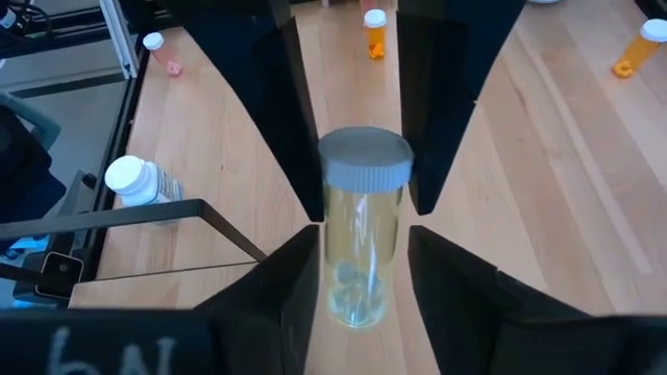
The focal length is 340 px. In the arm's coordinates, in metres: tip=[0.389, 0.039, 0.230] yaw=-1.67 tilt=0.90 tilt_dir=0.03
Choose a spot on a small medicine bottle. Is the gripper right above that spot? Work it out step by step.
Small medicine bottle: pixel (365, 152)
Where the gripper would land: (364, 242)
Offset right in the picture: about 0.004 m
Offset up in the picture: about 0.012 m
Picture right, in the arm's axes = (cos(yaw), sin(yaw)) = (cos(-1.67), sin(-1.67)) = (-0.099, -0.995)
Picture up, in the arm's axes = (-sin(yaw), cos(yaw)) = (0.995, -0.099)
Move = offset right * picture right + offset up * picture up = 0.004 * (-0.099, -0.995) + 0.012 * (0.995, -0.099) = (0.012, -0.005) m
New position = tip + move = (0.389, 0.039) + (0.012, -0.005) = (0.401, 0.034) m
Length of the move = sqrt(0.012^2 + (-0.005)^2) = 0.013 m
Lined up (within 0.02 m)? 0.013 < 0.02, so yes
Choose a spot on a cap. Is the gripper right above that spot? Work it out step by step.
Cap: pixel (376, 16)
Where the gripper would land: (364, 242)
Offset right in the picture: about 0.021 m
Offset up in the picture: about 0.365 m
Picture right, in the arm's axes = (cos(yaw), sin(yaw)) = (cos(-1.67), sin(-1.67)) = (-0.099, -0.995)
Picture up, in the arm's axes = (-sin(yaw), cos(yaw)) = (0.995, -0.099)
Move = offset right * picture right + offset up * picture up = 0.021 * (-0.099, -0.995) + 0.365 * (0.995, -0.099) = (0.361, -0.057) m
New position = tip + move = (0.389, 0.039) + (0.361, -0.057) = (0.750, -0.018) m
Length of the move = sqrt(0.361^2 + (-0.057)^2) = 0.365 m
Lined up (within 0.02 m)? 0.365 >= 0.02, so no
